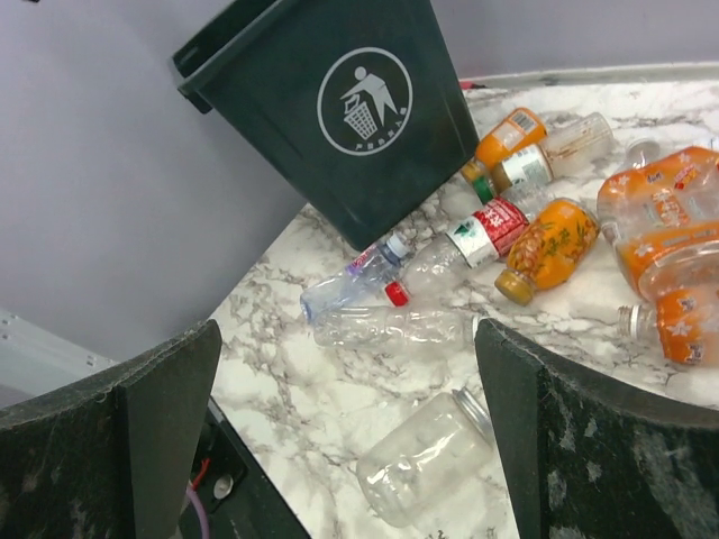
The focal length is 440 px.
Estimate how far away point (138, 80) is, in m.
0.690
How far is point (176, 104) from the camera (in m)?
0.733
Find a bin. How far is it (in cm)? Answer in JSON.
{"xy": [343, 90], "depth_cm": 52.6}
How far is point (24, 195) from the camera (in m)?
0.642
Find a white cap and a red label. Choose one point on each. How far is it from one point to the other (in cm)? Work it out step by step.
White cap: at (396, 241), depth ≈ 60.1 cm
Red label: at (500, 218), depth ≈ 51.0 cm
Difference in the image plane ≈ 11.6 cm
Depth difference = 60.1 - 51.0 = 9.1 cm
Total distance = √(difference in the image plane² + depth difference²) = √(11.6² + 9.1²) = 14.7 cm
